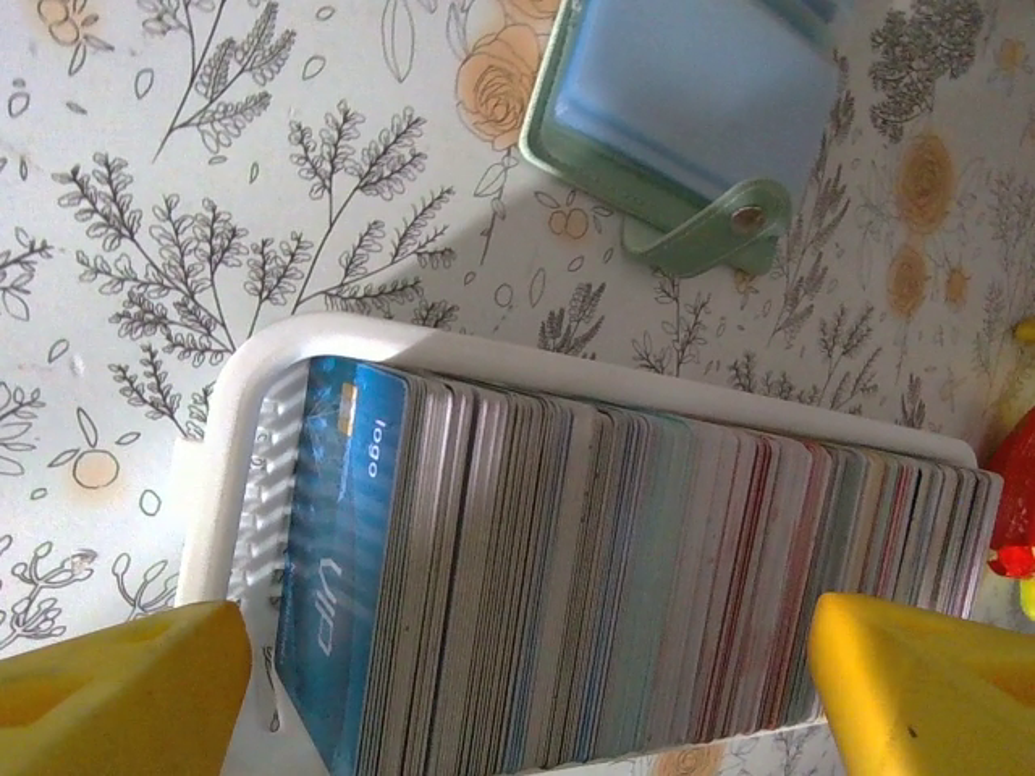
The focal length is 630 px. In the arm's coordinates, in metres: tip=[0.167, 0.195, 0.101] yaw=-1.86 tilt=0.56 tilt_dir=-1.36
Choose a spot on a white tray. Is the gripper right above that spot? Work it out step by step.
White tray: at (232, 477)
Going straight down, the gripper lands at: (442, 545)
Error right in the picture ≈ -0.036 m
Error up in the picture ≈ 0.014 m
Picture right, in the arm's axes = (cos(yaw), sin(yaw)) = (cos(-1.86), sin(-1.86)) = (-0.285, -0.958)
Picture up, in the arm's axes = (-sin(yaw), cos(yaw)) = (0.958, -0.285)
Move = error right × picture right + error up × picture up = -0.036 × (-0.285, -0.958) + 0.014 × (0.958, -0.285) = (0.024, 0.030) m
New position = tip + move = (0.167, 0.195) + (0.024, 0.030) = (0.191, 0.225) m
Distance to move = √(0.024² + 0.030²) = 0.038 m
Lined up (within 0.02 m)? 0.038 ≥ 0.02, so no
